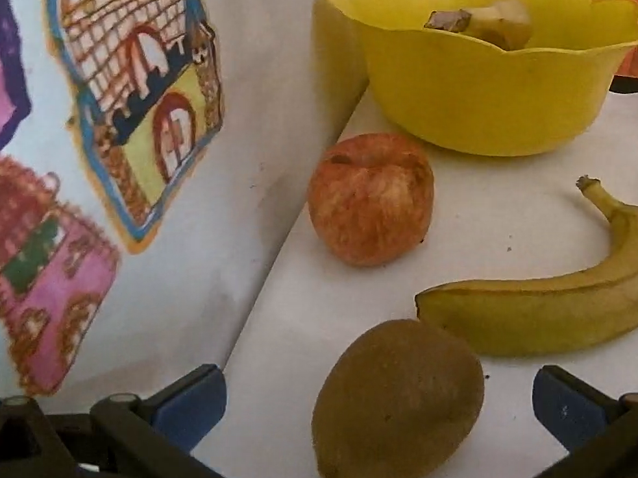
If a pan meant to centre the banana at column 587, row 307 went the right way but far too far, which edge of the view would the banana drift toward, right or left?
left
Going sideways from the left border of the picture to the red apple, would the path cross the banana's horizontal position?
no
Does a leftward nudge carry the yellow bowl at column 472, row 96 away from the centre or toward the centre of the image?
toward the centre
